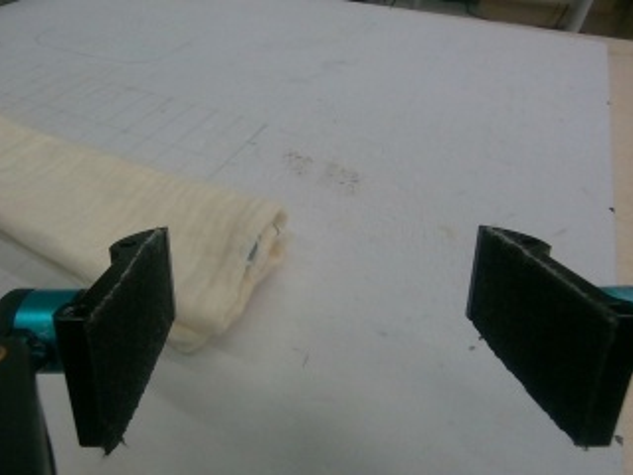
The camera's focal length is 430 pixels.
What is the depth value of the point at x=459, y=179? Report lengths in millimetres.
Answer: 244
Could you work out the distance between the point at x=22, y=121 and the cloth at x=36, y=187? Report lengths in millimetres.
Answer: 104
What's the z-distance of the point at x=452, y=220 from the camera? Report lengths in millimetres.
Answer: 219
